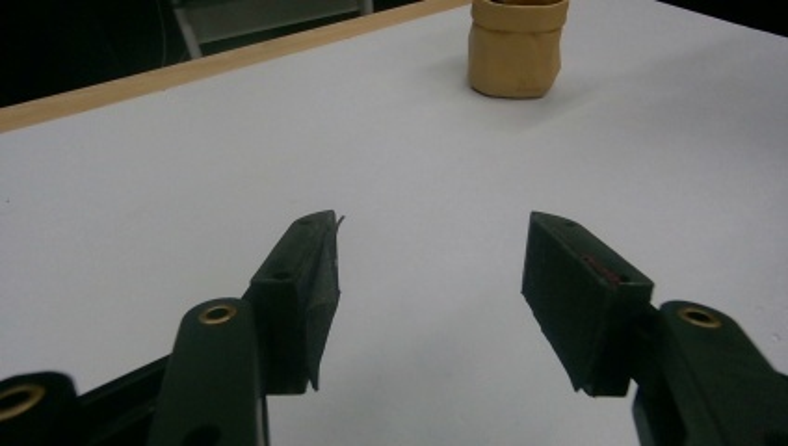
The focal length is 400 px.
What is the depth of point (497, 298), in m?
0.217
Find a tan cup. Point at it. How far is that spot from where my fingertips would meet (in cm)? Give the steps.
Where the fingertips would meet: at (428, 249), depth ≈ 11.4 cm
Tan cup: at (515, 30), depth ≈ 31.4 cm
Forward = object depth - fingertip depth = 31.4 - 11.4 = 20.0 cm
Right of the fingertips ≈ 8.5 cm
Down from the fingertips ≈ -15.8 cm
Straight-line distance = √(forward² + right² + down²) = √(20.0² + 8.5² + (-15.8)²) = 26.9 cm
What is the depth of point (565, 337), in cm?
8.4
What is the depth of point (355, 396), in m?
0.181
